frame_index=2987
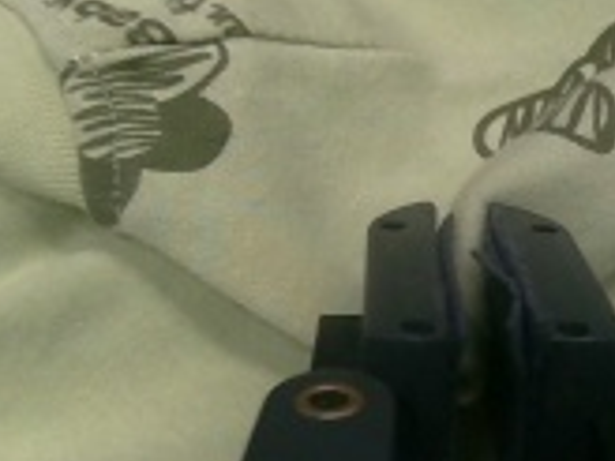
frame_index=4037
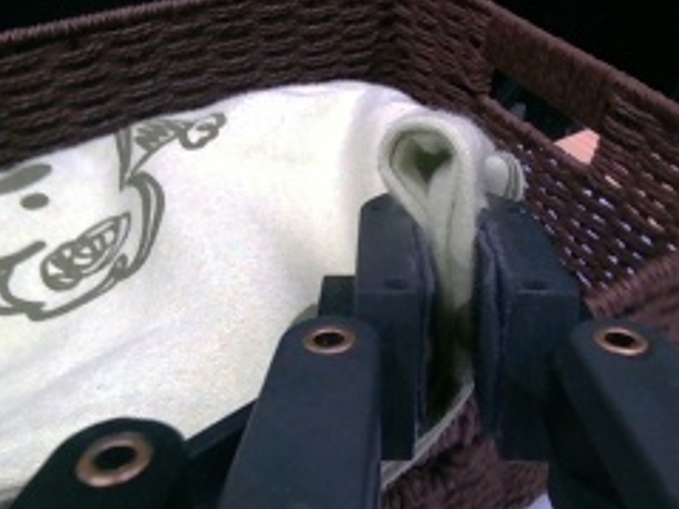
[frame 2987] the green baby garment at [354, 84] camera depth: 11.6 cm
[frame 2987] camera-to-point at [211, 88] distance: 10.7 cm
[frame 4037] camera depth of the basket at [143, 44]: 31.8 cm
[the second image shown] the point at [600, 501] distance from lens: 6.3 cm
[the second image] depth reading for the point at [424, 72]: 36.8 cm
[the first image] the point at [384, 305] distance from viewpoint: 7.7 cm
